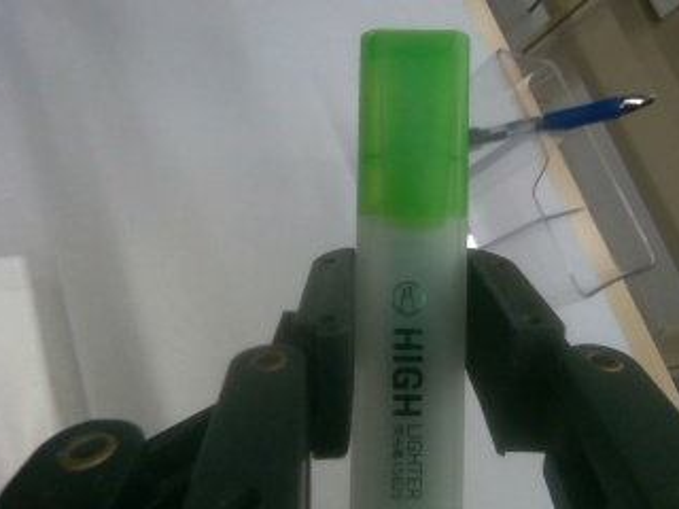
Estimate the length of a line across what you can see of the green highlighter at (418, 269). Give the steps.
Physical size ≈ 1.9 cm
Endpoints: (357, 268), (465, 270)
Size in the image = sqrt((465 - 357)^2 + (270 - 268)^2) = 108 px
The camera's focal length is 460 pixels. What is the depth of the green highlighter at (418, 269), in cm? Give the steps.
Depth = focal length * physical size / size in the image = 460 * 1.9 / 108 = 8.1 cm
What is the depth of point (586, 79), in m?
1.524
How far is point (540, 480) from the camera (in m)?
0.275
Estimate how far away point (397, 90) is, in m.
0.079
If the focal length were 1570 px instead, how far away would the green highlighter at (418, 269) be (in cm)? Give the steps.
Depth = focal length * physical size / size in the image = 1570 * 1.9 / 108 = 27.6 cm
